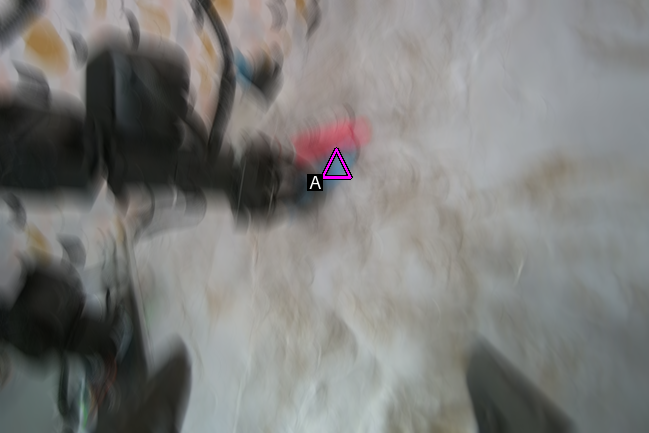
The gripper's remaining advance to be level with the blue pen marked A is 281 mm.
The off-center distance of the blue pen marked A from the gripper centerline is 13 mm right.
